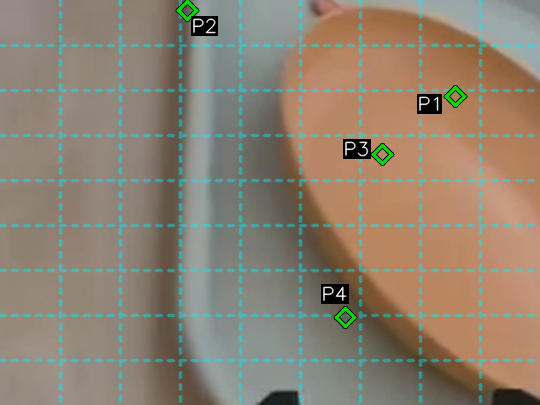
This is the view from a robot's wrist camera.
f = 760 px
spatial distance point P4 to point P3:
4.1 in
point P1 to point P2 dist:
5.9 in
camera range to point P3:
14.4 in
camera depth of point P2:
14.8 in
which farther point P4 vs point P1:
point P1
